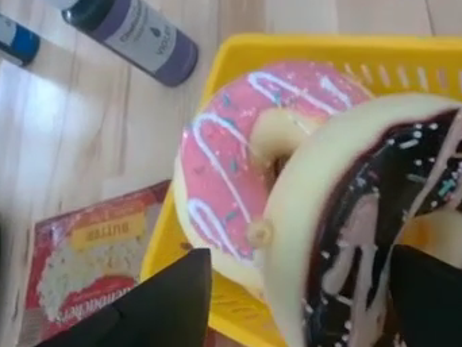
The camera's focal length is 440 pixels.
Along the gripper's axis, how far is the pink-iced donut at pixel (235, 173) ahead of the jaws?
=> 0.046 m
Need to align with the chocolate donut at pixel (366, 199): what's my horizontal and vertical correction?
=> right 0.012 m / up 0.020 m
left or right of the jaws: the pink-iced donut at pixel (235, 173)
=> left
